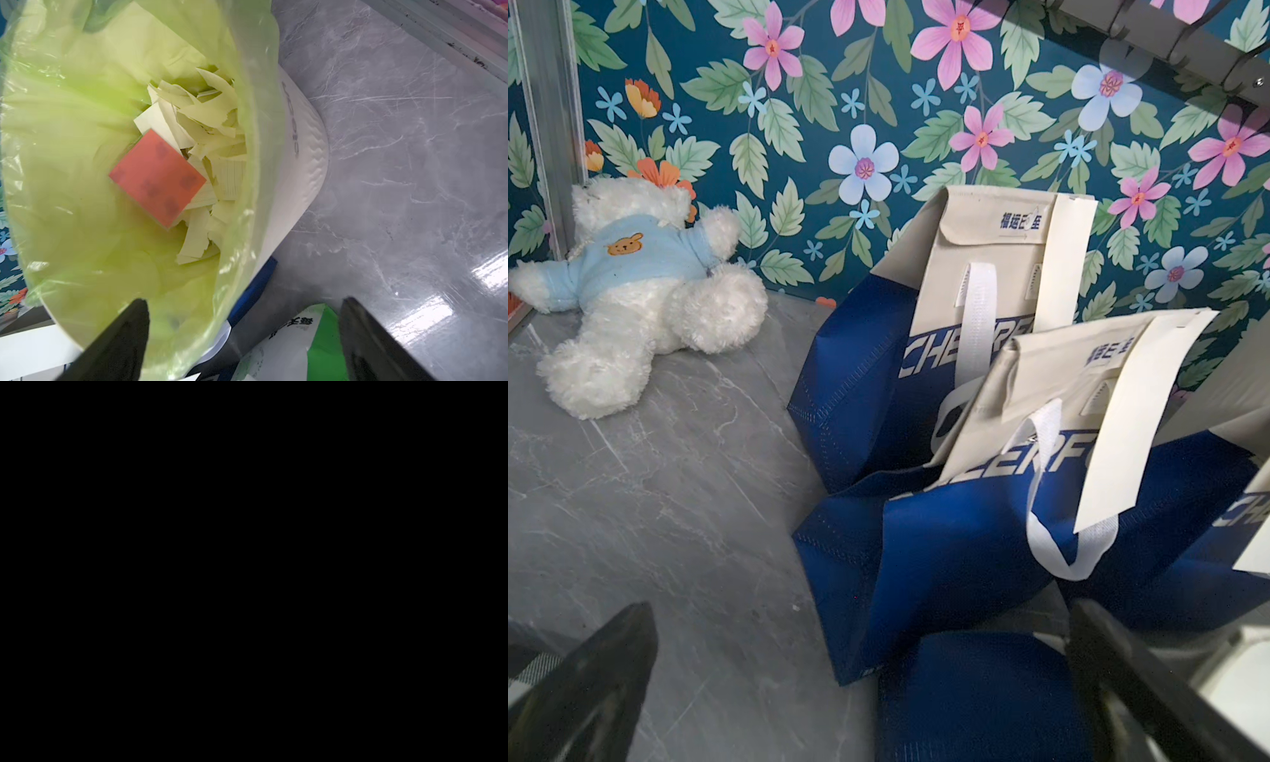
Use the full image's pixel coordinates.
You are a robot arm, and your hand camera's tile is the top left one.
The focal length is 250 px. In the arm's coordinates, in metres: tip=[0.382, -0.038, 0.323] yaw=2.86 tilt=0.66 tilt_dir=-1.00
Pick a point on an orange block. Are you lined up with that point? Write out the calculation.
Orange block: pixel (155, 178)
Spot straight below the gripper: (346, 199)
Gap right in the image ≈ -0.194 m
Gap up in the image ≈ 0.032 m
Image right, in the arm's axes = (cos(yaw), sin(yaw)) = (cos(2.86), sin(2.86)) = (-0.961, 0.278)
Image up, in the arm's axes = (-sin(yaw), cos(yaw)) = (-0.278, -0.961)
Move = gap right × image right + gap up × image up = -0.194 × (-0.961, 0.278) + 0.032 × (-0.278, -0.961) = (0.178, -0.085) m
Target = tip + move = (0.382, -0.038) + (0.178, -0.085) = (0.560, -0.123) m
Distance to move = √(0.178² + (-0.085)²) = 0.197 m
Lined up (within 0.02 m)? 0.197 ≥ 0.02, so no
